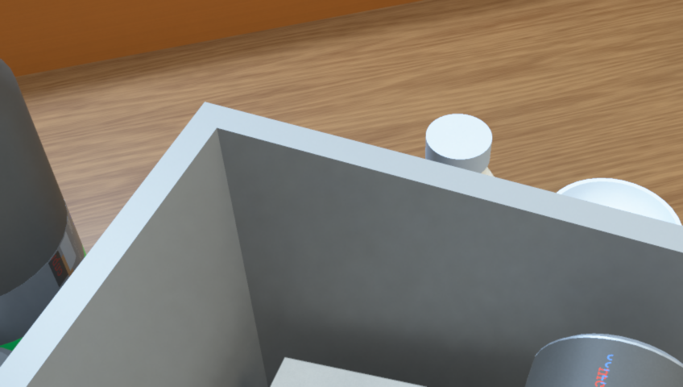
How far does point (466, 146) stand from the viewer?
1.324 ft

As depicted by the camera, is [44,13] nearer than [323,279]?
No

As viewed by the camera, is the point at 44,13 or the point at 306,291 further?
the point at 44,13

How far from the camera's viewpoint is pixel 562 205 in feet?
1.092

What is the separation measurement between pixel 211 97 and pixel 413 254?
38.3 centimetres

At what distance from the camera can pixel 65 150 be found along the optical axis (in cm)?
68.6

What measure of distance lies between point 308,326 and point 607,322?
15.7 centimetres

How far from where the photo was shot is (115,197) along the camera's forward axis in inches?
25.60

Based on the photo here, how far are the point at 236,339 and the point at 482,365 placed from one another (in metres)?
0.124

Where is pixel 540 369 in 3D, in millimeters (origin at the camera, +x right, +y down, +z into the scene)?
(72, 64, 325)

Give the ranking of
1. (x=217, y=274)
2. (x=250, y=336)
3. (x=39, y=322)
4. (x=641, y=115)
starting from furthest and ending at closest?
1. (x=641, y=115)
2. (x=250, y=336)
3. (x=217, y=274)
4. (x=39, y=322)

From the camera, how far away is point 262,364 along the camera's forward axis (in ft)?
1.641

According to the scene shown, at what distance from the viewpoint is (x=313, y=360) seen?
1.564 feet

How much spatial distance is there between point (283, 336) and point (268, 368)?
4.0cm

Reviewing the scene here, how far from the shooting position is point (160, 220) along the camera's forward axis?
13.61 inches

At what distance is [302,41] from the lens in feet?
2.511

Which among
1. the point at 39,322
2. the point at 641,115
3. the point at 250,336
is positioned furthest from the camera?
the point at 641,115

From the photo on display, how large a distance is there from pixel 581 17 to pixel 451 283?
0.462 m

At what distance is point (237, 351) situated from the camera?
0.459 metres

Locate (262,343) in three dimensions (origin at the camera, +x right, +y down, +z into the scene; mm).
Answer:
(-43, 82, 486)

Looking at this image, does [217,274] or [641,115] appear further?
[641,115]

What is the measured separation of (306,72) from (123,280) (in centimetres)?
42.9

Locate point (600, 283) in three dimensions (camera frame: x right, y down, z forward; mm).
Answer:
(99, 34, 344)
